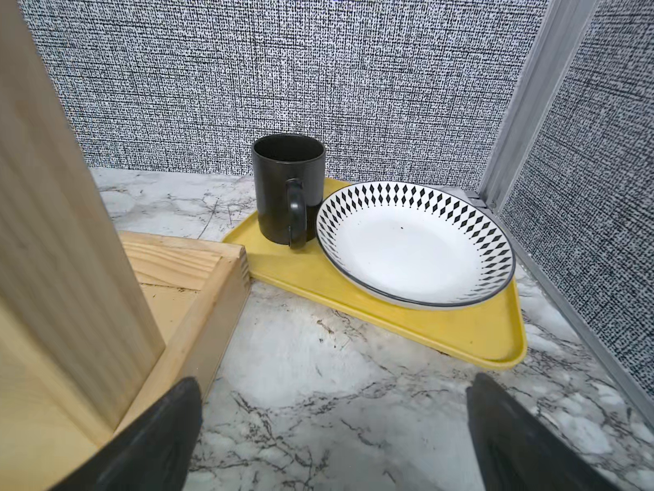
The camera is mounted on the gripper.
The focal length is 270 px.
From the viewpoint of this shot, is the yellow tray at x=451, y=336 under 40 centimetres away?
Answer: Yes.
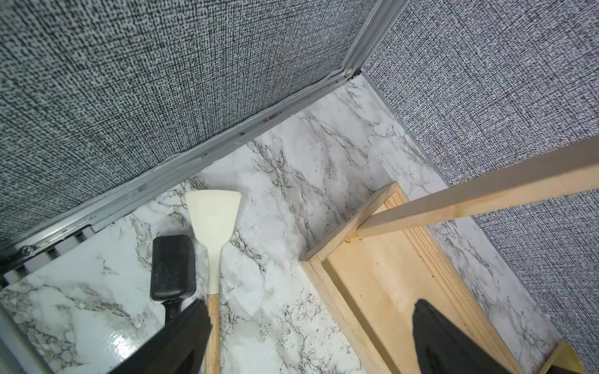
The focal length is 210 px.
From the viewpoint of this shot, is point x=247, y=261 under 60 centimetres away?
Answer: Yes.
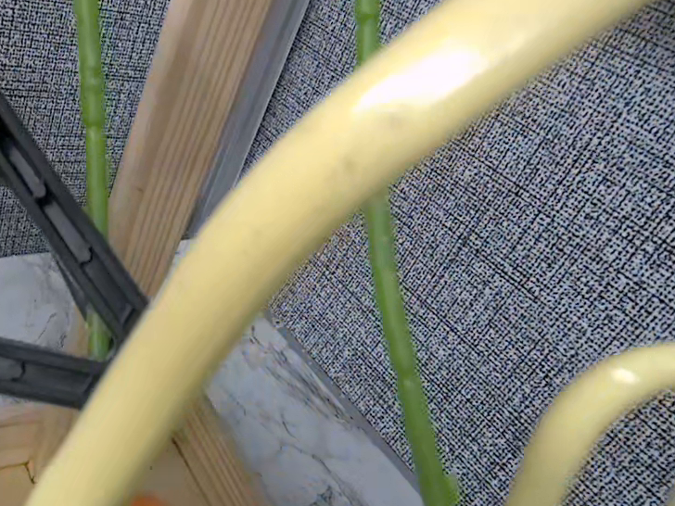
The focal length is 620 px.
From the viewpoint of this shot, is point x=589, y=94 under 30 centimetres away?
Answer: No.
